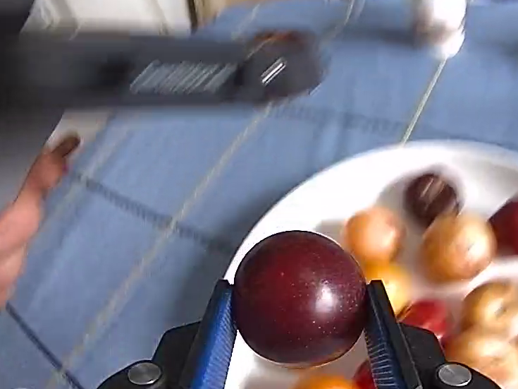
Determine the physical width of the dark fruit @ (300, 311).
3.4cm.
